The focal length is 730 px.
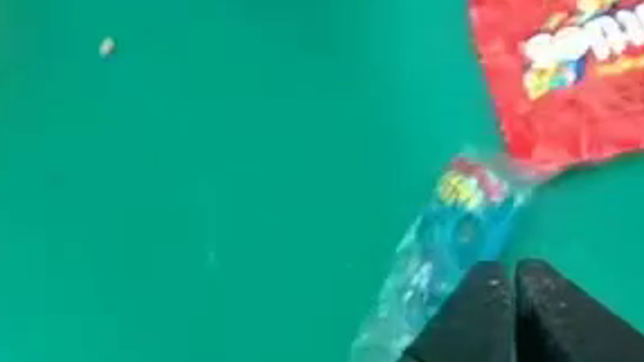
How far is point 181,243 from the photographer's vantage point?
0.727 feet

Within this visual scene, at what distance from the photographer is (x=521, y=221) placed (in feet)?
0.651

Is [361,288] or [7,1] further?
[7,1]

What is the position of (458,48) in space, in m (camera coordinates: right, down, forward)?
(0.043, -0.042, 0.225)

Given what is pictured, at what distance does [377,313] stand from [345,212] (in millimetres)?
31

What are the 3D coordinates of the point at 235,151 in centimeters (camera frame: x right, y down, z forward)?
(-2.5, -0.9, 22.9)

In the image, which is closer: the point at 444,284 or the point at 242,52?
the point at 444,284

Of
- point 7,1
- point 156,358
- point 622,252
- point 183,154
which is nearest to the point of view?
point 622,252

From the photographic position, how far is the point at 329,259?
0.208m

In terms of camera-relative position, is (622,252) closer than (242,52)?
Yes

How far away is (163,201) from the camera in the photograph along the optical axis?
0.750 feet

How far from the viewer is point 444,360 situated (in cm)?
7.2

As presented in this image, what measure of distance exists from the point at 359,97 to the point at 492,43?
4.4 centimetres

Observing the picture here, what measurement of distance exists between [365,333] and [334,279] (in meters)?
0.018

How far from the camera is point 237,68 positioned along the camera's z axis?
0.242m

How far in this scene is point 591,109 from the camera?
0.201 m

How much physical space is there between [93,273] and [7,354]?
31mm

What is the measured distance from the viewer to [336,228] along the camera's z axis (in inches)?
8.32

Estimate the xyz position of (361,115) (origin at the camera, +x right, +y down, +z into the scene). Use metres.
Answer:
(0.013, -0.020, 0.224)

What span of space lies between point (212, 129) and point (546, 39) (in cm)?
10.6

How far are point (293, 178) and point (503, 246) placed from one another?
6.5 centimetres

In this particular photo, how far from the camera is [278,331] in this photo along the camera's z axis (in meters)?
0.204

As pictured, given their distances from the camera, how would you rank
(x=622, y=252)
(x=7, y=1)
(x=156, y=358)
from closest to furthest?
1. (x=622, y=252)
2. (x=156, y=358)
3. (x=7, y=1)
